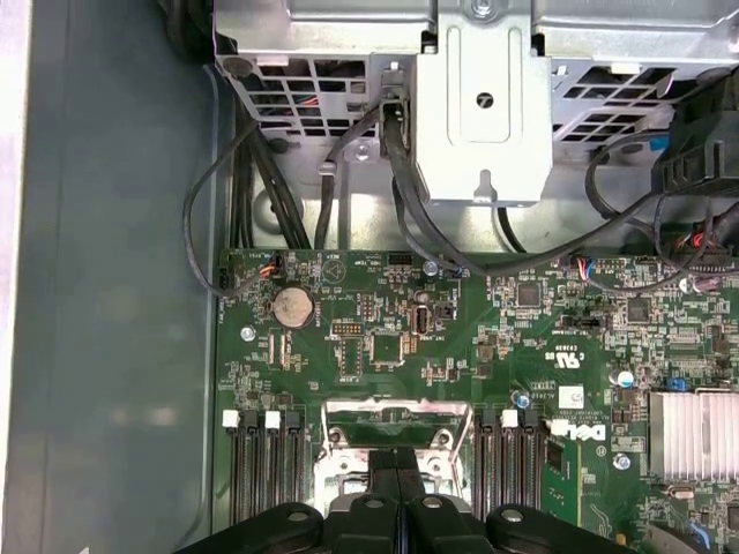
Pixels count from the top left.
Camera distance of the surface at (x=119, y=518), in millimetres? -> 150 millimetres
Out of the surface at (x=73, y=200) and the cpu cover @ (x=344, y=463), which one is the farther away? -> the cpu cover @ (x=344, y=463)
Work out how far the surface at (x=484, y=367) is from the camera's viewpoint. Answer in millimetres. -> 237 millimetres
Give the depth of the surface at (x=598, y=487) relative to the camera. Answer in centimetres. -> 23.5 centimetres
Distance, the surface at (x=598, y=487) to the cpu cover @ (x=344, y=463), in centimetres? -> 13.3 centimetres
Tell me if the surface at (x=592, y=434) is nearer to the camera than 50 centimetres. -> yes
